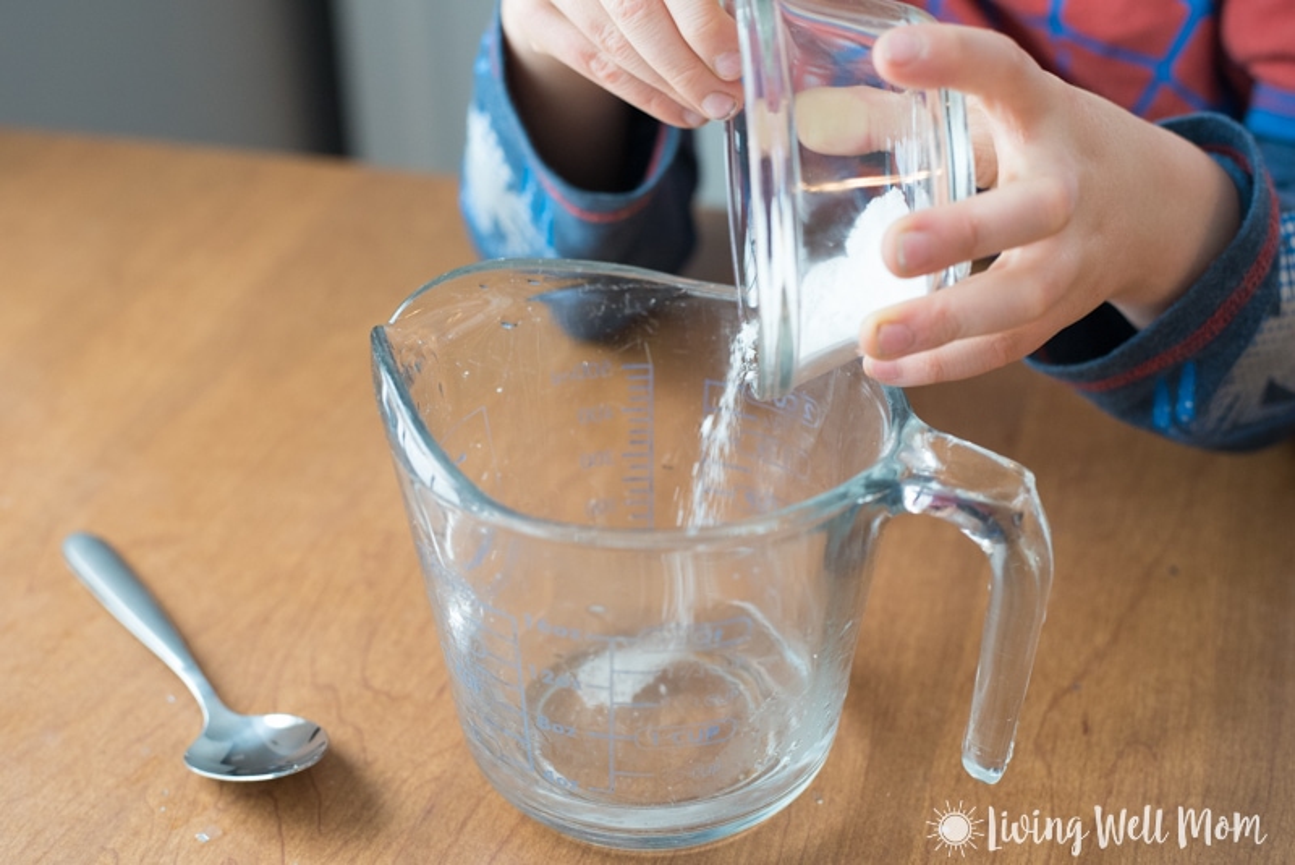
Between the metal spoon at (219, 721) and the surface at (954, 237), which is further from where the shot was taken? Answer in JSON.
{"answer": "metal spoon at (219, 721)"}
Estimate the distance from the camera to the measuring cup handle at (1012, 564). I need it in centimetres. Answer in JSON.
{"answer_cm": 50.4}
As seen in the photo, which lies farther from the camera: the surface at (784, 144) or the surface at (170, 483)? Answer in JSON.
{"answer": "surface at (170, 483)"}
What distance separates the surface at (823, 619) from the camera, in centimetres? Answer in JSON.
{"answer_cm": 53.4}
